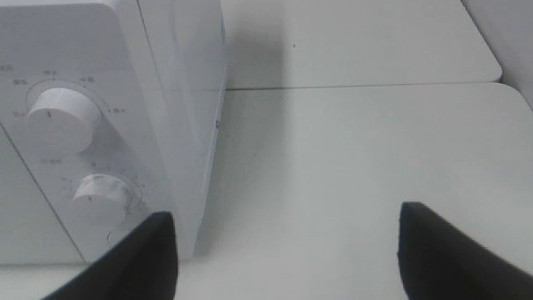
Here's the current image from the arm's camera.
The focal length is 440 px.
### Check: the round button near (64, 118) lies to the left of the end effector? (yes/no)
yes

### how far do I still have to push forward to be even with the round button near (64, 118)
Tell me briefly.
13.0 cm or so.

